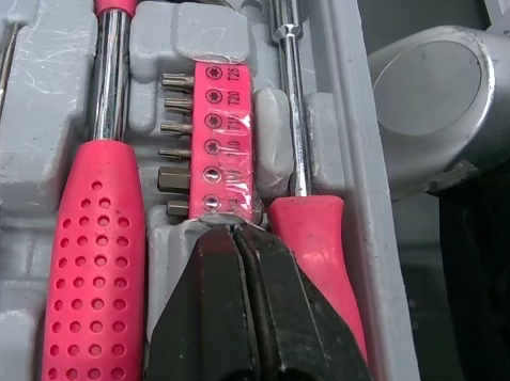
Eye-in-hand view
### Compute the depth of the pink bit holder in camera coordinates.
I'd estimate 109 mm.

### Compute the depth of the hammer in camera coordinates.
I'd estimate 90 mm.

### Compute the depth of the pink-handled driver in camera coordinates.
I'd estimate 102 mm.

